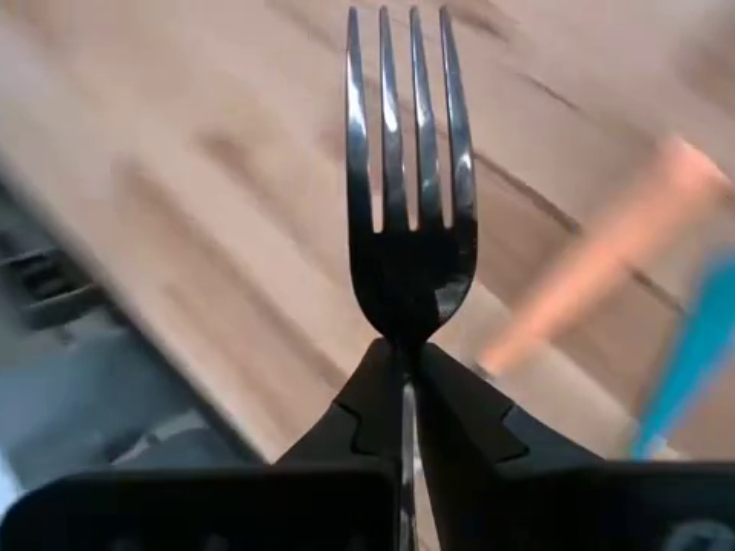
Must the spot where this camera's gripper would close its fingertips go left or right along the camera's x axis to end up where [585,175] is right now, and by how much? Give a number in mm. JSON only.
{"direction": "right", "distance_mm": 68}

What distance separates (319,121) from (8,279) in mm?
250

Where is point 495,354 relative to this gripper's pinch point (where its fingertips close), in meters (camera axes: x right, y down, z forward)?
(0.043, 0.015, 0.102)

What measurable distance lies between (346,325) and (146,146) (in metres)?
0.164

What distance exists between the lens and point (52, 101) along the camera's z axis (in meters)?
0.329

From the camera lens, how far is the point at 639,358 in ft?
0.603

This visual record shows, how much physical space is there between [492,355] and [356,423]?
0.155 metres

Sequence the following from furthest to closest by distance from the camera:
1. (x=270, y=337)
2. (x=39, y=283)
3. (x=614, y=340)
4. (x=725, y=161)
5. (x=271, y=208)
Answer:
1. (x=39, y=283)
2. (x=270, y=337)
3. (x=271, y=208)
4. (x=614, y=340)
5. (x=725, y=161)

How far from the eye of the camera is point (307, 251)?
0.251 m

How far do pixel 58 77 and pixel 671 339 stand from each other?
37.3cm

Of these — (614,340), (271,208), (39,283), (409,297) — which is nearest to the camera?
(409,297)

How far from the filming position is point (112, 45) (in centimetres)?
28.7

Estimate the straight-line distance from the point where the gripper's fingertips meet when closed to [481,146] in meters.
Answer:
0.115

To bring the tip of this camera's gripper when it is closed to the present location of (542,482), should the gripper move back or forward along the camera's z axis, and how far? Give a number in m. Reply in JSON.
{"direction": "back", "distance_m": 0.062}

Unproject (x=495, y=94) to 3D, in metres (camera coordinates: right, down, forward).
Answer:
(0.049, -0.069, 0.187)

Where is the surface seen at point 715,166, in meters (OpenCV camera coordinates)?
(0.113, -0.035, 0.158)

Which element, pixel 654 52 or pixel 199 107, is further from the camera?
pixel 199 107

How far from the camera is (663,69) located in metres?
0.159

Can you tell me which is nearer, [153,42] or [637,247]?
[637,247]

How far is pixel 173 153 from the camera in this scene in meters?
0.283

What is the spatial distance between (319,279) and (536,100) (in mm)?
130

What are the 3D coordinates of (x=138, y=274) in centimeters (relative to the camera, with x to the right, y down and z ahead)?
(-15.1, 0.0, 32.6)

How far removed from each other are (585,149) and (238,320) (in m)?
0.203

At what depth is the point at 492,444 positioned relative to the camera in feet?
0.206

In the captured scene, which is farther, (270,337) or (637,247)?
(270,337)

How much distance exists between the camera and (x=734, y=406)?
172 millimetres

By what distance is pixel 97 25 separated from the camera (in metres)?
0.290
